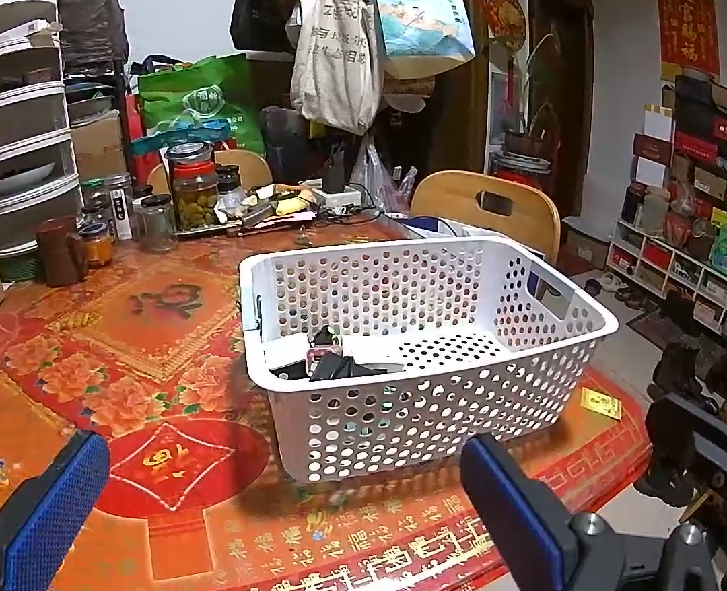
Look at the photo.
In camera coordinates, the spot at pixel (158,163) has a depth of 131.2 centimetres.
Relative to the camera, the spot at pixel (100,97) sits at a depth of 103.5 centimetres.
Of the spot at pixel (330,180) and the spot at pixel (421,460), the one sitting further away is the spot at pixel (330,180).
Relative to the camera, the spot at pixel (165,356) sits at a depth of 52.2 centimetres.
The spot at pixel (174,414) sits 42.4 centimetres from the camera.
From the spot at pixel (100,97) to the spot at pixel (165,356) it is 105.4 centimetres.
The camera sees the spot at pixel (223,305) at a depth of 65.4 centimetres.
